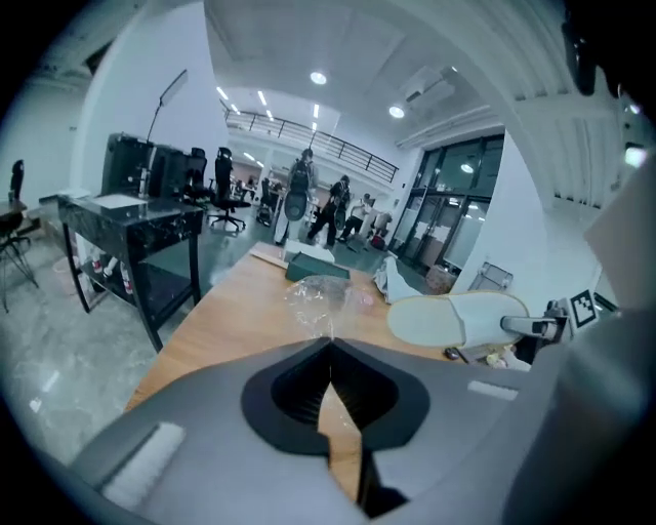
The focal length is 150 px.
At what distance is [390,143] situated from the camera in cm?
510.8

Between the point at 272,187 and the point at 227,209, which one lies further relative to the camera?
the point at 272,187

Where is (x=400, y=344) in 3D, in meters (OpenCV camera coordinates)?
(0.239, 0.265, 0.441)

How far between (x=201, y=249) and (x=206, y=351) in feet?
5.965

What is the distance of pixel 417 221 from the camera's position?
4.620m

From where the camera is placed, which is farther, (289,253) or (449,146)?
(449,146)

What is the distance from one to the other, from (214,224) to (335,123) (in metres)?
5.718

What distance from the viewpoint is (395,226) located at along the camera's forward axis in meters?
5.540

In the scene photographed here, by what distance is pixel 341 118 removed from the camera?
4588 mm

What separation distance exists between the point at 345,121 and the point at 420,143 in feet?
9.576

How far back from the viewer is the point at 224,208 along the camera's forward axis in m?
2.004

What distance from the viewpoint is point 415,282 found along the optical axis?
329.9cm

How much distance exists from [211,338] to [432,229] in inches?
203.00

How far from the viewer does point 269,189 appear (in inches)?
160.75

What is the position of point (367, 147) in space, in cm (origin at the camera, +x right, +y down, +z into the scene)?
(161.1, -454.4, 516.3)

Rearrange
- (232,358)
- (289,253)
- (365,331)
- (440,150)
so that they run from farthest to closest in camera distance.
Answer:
(440,150) > (289,253) > (365,331) > (232,358)

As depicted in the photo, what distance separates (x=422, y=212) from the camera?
14.700 feet

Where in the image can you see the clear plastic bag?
[322,300]
